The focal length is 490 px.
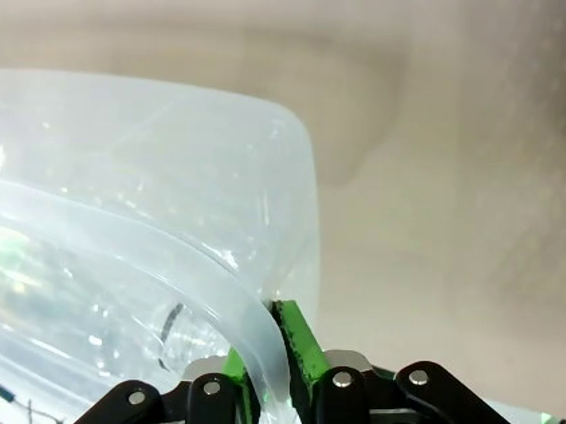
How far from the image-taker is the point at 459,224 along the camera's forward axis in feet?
1.003

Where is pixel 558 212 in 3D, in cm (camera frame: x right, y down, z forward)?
(17.5, 0.0, 27.7)

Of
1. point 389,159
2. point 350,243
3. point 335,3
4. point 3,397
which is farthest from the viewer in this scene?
point 3,397

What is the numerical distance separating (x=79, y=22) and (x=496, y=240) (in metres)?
0.325

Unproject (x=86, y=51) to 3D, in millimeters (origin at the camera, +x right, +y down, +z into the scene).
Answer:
(-142, -118, 324)

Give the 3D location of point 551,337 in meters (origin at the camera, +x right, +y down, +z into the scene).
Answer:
(0.208, 0.095, 0.329)

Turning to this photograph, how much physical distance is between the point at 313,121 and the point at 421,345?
20.3 cm

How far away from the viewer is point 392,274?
34.6 cm

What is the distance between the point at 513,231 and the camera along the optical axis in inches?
11.60

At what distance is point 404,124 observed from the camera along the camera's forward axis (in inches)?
11.11

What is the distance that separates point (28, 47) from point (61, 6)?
0.177 feet

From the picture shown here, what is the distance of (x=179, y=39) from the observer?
0.297 metres

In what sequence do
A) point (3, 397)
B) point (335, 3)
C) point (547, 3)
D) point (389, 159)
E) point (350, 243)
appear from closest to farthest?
1. point (547, 3)
2. point (335, 3)
3. point (389, 159)
4. point (350, 243)
5. point (3, 397)

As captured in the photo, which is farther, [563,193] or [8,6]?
[8,6]

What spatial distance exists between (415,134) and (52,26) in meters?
0.270

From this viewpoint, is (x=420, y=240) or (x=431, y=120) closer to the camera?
(x=431, y=120)

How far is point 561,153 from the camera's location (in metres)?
0.256

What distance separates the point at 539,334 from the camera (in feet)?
1.084

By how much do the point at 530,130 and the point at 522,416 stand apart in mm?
271

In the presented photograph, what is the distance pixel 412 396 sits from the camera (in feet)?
0.335

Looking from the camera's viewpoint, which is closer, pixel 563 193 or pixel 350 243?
pixel 563 193

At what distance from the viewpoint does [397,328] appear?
37.3cm

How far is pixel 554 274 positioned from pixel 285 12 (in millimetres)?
246
